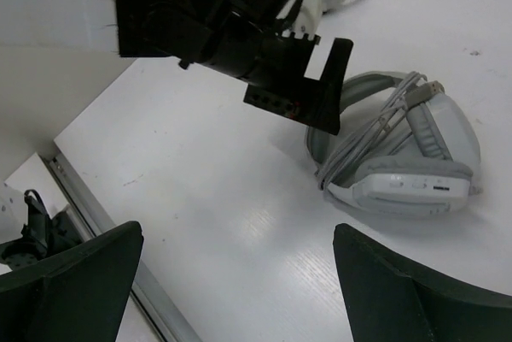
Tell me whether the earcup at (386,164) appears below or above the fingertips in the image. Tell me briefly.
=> The earcup at (386,164) appears above the fingertips in the image.
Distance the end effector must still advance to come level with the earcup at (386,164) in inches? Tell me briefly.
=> Around 6.5 in to go.
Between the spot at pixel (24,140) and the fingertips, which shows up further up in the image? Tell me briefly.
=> In the image, the spot at pixel (24,140) appears further up.
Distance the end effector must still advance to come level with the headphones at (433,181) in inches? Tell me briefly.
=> Around 5.3 in to go.
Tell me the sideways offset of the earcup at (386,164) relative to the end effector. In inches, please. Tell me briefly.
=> I'd say 5.9 in to the right.
